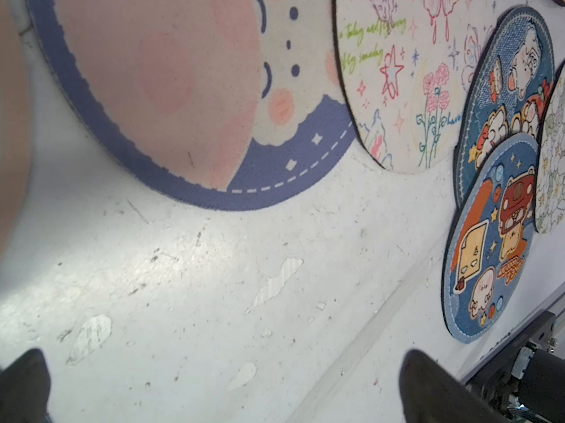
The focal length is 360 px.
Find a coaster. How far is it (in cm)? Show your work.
Pixel: (494, 230)
Endpoints: (457, 339), (525, 134)
Size in the image = sqrt((525 - 457)^2 + (339 - 134)^2) = 216 px
Real size ≈ 17.9 cm
Distance = focal length * real size / size in the image = 360 * 17.9 / 216 = 29.8 cm
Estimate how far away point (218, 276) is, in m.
0.158
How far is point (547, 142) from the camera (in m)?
0.344
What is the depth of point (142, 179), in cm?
13.0
